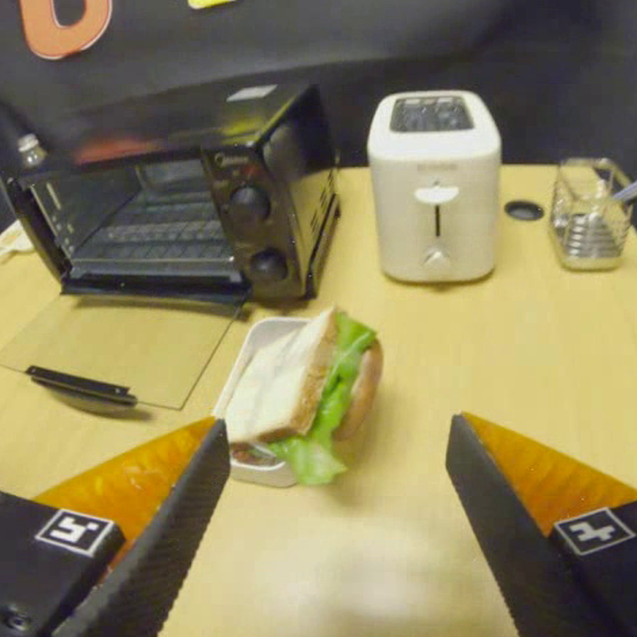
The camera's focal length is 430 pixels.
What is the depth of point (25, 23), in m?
0.681
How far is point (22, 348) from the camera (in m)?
0.428
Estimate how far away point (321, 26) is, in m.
0.641
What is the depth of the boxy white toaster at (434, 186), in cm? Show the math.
True size: about 11.4 cm
Edge pixels: (373, 186), (498, 186)
Size in the image = 498 - 373 = 125 px
Depth = focal length * true size / size in the image = 430 * 11.4 / 125 = 39.2 cm
